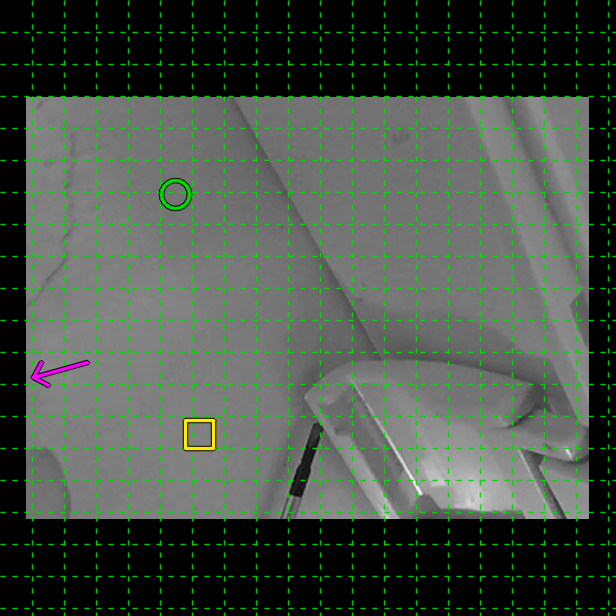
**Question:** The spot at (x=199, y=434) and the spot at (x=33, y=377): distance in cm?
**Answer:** 3.2

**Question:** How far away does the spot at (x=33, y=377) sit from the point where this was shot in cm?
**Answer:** 11.2

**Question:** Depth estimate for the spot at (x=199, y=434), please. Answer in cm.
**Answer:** 12.8

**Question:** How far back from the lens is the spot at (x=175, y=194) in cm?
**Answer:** 12.0

